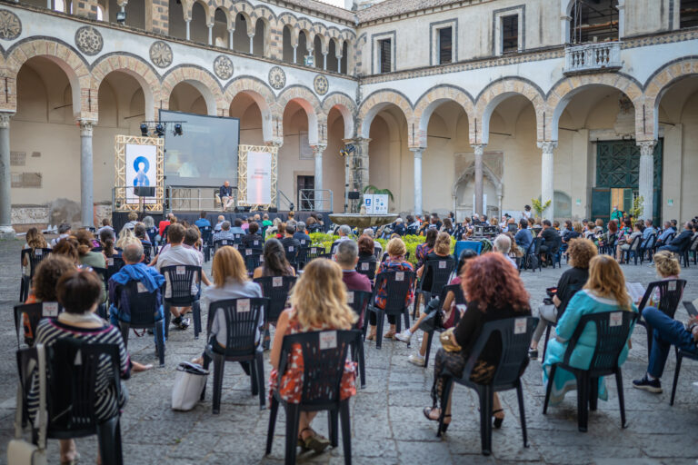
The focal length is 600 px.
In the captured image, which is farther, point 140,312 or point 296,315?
point 140,312

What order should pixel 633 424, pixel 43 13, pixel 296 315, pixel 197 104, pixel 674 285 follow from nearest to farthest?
pixel 296 315
pixel 633 424
pixel 674 285
pixel 43 13
pixel 197 104

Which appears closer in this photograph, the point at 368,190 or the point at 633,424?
the point at 633,424

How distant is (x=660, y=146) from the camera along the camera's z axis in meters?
21.1

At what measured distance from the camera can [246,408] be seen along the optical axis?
4328 millimetres

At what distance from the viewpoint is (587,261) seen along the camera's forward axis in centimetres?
498

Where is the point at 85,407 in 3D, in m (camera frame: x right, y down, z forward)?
(-1.33, 0.89, 3.02)

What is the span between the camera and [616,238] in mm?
15156

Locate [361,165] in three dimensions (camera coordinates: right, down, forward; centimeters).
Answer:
(50, -274, 2444)

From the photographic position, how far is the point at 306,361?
321cm

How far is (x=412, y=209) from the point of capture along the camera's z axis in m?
27.1

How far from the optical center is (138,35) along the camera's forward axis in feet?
58.0

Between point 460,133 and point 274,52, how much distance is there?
29.9 ft

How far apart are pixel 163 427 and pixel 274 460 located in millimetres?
923

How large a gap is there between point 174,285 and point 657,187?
786 inches

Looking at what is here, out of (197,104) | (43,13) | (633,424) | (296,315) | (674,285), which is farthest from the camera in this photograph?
(197,104)

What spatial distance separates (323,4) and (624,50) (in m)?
11.2

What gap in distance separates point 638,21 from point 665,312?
1600 centimetres

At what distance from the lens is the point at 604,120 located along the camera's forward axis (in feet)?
72.6

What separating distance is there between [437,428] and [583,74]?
57.7ft

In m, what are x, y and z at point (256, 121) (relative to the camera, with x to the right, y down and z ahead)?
(-3.92, -4.73, 25.30)

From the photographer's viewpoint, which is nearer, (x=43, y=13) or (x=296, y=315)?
(x=296, y=315)

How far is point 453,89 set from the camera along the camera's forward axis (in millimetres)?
21828
